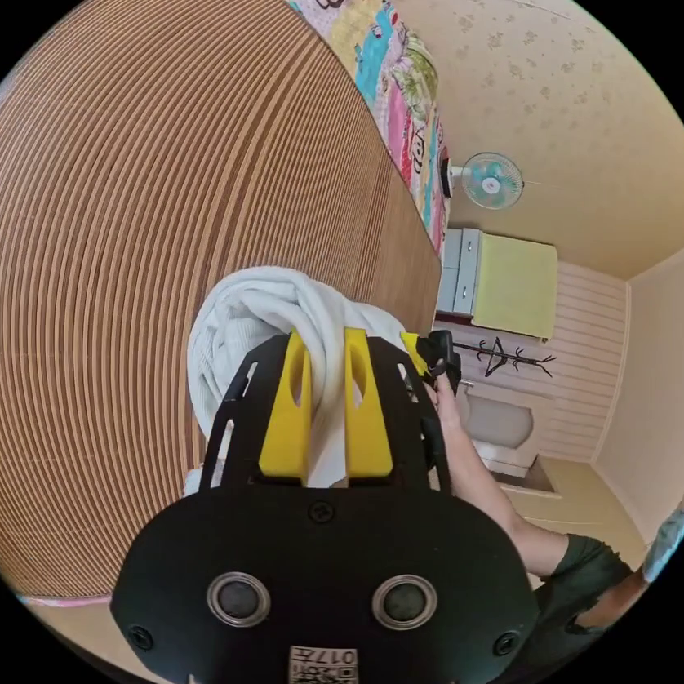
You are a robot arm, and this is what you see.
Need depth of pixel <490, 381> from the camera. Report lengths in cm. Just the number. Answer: 232.9
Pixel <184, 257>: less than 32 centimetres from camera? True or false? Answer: true
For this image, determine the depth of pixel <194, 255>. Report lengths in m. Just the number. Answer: 0.160
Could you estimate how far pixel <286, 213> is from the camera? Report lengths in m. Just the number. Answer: 0.234
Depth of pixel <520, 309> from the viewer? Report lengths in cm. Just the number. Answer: 190.3
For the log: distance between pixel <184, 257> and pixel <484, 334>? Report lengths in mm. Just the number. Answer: 2741
